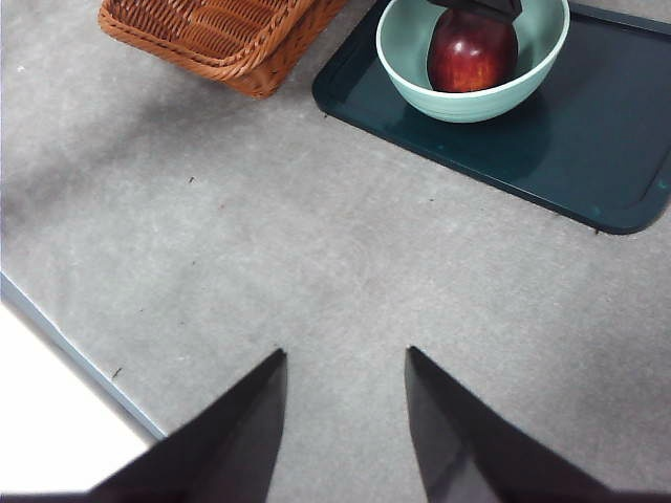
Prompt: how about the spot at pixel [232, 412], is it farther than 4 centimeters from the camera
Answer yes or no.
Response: yes

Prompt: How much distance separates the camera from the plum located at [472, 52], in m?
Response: approximately 0.300 meters

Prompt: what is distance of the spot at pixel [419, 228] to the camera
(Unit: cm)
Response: approximately 32.0 centimeters

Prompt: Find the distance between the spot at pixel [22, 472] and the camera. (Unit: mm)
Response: approximately 320 millimeters

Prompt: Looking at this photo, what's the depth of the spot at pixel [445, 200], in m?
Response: approximately 0.325 meters

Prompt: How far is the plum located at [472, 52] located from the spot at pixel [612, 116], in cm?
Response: approximately 10.4 centimeters

